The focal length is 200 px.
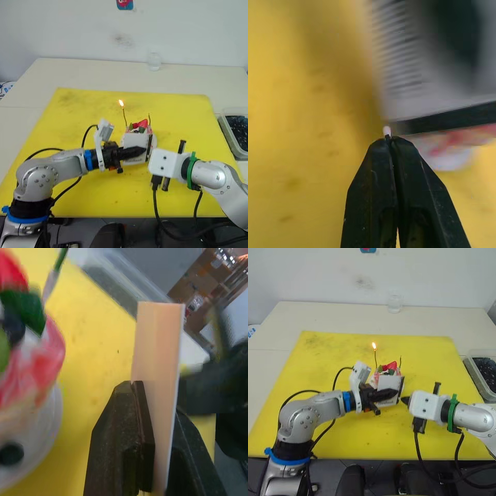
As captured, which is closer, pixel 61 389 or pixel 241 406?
pixel 241 406

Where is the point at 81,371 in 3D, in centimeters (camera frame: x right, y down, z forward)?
(-4.4, 0.0, 21.5)

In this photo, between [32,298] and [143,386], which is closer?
[143,386]

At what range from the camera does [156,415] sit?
0.061 meters

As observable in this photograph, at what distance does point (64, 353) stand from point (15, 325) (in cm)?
3.8

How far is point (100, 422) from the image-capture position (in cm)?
6.8

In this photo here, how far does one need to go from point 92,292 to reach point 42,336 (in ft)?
0.933

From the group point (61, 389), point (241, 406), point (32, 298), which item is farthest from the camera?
point (61, 389)

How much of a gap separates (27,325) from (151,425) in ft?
0.253

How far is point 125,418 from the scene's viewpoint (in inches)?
2.53

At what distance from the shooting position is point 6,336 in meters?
0.083

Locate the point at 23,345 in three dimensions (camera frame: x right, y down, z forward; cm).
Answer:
(-4.8, -1.2, 9.6)

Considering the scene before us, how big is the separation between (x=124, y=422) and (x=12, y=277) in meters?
0.094

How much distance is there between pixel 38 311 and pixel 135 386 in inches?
2.39

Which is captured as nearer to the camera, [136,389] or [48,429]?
[136,389]

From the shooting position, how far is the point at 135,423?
0.208 ft

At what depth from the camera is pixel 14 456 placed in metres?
0.115

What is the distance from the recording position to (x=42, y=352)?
106mm

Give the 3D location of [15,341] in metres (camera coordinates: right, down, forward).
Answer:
(-0.048, -0.013, 0.088)

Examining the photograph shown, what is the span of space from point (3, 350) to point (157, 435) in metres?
0.068

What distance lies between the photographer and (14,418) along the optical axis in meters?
0.106

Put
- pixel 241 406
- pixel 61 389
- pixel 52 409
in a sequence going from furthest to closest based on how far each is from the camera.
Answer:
1. pixel 61 389
2. pixel 52 409
3. pixel 241 406

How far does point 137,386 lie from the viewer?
7.8 cm
